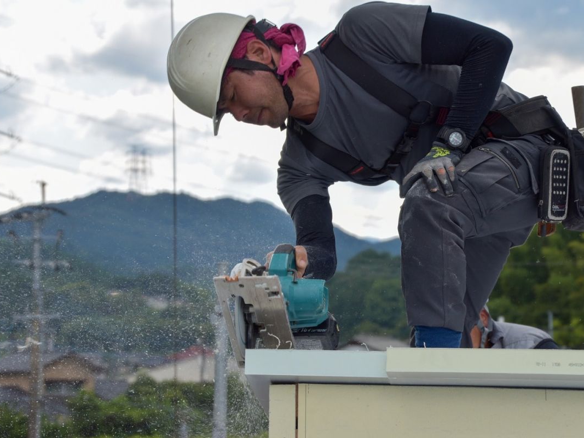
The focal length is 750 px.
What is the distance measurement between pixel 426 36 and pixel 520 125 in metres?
0.44

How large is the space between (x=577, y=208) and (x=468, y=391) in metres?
0.98

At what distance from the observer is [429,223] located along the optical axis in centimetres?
219

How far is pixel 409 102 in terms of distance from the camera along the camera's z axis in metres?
2.57

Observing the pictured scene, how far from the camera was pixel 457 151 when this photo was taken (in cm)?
238

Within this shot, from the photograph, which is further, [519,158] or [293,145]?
[293,145]

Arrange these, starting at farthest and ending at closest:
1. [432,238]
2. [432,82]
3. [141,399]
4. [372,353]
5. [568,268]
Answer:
[568,268], [141,399], [432,82], [432,238], [372,353]

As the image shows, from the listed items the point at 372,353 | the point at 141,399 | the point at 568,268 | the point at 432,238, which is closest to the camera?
the point at 372,353

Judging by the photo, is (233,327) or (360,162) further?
(360,162)

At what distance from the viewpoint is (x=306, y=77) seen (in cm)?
265

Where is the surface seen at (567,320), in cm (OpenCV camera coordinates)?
(686, 252, 1886)

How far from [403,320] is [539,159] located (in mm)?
12530

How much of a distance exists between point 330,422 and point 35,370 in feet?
16.8

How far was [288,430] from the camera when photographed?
1765 millimetres

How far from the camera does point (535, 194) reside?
8.09ft

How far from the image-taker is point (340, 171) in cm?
284

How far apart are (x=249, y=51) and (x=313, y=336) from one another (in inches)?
39.5

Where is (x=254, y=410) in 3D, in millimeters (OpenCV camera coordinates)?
(-187, 951, 3720)

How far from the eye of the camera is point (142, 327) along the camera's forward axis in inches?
220

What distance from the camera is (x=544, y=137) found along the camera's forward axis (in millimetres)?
2572

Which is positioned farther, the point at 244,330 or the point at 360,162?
the point at 360,162

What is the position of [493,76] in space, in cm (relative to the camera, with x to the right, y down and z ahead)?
(65, -46, 243)

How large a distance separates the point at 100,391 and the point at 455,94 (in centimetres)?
448
